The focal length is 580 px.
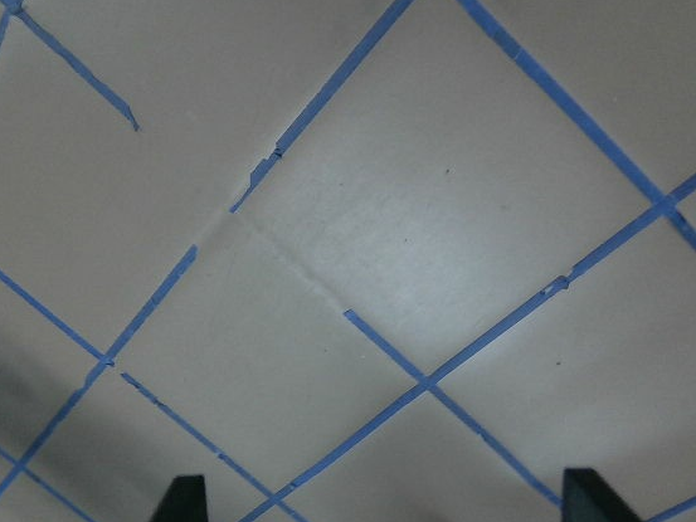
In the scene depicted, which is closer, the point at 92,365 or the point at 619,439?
the point at 619,439

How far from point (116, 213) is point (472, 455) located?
0.41 m

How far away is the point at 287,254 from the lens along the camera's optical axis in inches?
20.30

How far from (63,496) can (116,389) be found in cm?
21.4

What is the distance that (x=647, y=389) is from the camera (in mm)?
502

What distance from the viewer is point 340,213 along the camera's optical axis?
0.49 metres

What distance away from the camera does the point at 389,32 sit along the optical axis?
424 millimetres

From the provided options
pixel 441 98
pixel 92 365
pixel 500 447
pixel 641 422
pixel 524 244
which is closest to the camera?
pixel 441 98

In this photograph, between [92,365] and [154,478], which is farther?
[154,478]

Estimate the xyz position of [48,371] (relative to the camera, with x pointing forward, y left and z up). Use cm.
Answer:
(63.5, 33.0, -12.2)

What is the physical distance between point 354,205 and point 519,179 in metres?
0.13

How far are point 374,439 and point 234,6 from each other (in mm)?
410

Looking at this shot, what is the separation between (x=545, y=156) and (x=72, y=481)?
25.77 inches

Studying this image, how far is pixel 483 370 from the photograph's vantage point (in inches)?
20.67

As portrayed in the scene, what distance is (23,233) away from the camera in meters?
0.56

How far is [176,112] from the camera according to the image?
1.576 ft

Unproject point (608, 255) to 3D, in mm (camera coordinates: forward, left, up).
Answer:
(462, -204, 4)

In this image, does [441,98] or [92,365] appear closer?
[441,98]

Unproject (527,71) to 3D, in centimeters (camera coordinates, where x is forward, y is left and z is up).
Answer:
(41.8, -12.7, 13.4)

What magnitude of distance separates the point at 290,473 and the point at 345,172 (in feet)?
1.12

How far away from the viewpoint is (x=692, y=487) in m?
0.53

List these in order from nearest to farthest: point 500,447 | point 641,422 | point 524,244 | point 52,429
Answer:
point 524,244, point 641,422, point 500,447, point 52,429

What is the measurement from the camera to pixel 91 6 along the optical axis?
0.46 meters
